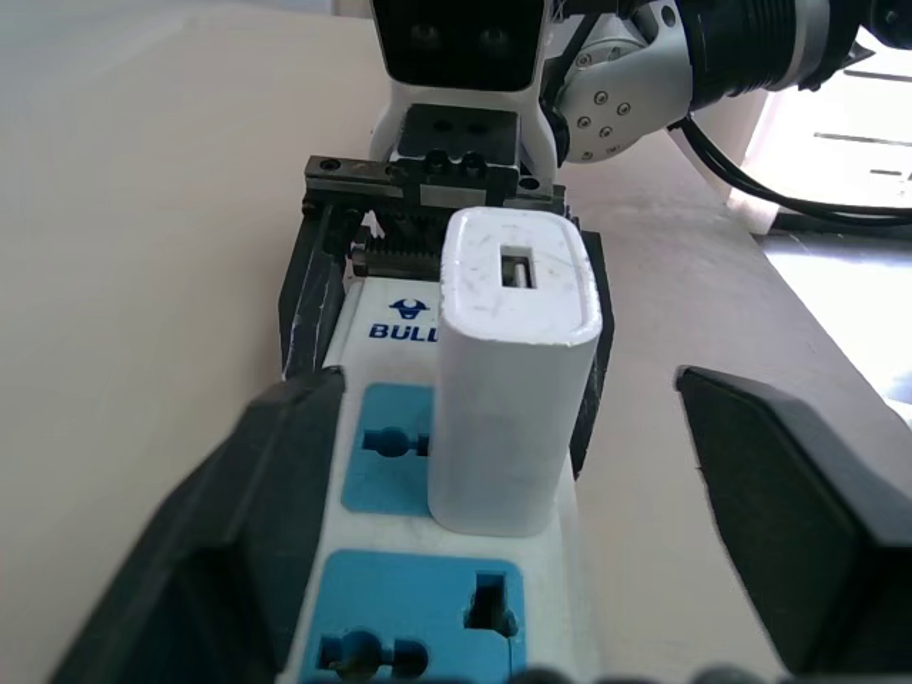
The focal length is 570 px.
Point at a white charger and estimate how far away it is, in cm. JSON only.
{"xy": [520, 312], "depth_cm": 8.8}
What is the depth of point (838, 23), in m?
0.22
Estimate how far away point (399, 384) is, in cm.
13.4
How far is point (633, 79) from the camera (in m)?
0.22
